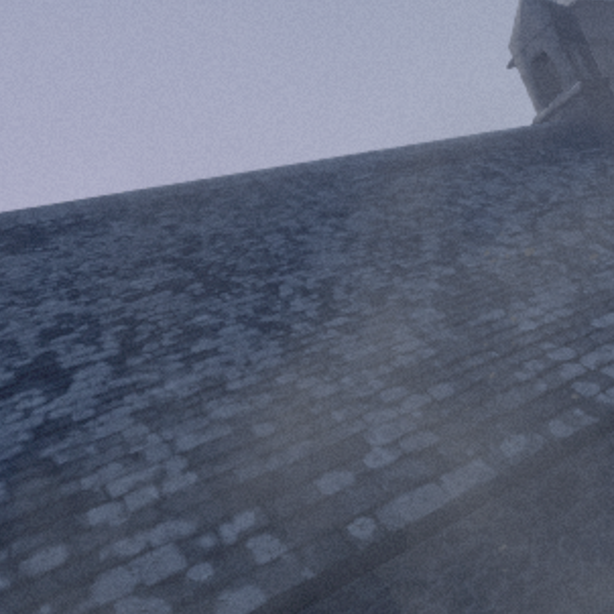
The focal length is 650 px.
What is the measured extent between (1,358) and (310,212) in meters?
5.83

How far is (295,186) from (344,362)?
255 inches

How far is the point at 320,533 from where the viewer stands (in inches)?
214

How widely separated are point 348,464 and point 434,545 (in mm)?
1079

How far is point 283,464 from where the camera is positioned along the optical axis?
6.17 m

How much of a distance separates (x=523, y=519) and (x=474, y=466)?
74 cm

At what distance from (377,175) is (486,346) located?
6.78 m

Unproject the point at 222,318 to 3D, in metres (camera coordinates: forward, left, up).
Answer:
(8.55, 1.04, -0.15)

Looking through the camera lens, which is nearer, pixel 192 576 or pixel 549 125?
pixel 192 576

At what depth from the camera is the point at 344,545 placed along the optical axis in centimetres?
530

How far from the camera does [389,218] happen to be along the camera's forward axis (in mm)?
11517

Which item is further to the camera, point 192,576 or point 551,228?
point 551,228

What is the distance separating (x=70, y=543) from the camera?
5454 millimetres

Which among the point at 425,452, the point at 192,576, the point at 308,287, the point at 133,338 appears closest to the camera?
the point at 192,576

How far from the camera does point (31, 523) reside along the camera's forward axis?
5654 mm

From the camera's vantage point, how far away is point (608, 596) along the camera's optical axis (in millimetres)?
6188

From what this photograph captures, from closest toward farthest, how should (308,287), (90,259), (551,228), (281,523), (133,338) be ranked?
(281,523), (133,338), (308,287), (90,259), (551,228)

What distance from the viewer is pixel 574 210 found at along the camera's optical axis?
11823 mm

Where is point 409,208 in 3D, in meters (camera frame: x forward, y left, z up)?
(11.94, -1.94, 1.82)

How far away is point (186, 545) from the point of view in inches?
212

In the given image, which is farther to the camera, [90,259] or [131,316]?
[90,259]

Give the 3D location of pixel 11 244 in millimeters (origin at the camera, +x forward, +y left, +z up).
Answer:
(11009, 4634, 973)

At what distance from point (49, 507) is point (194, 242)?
574 cm
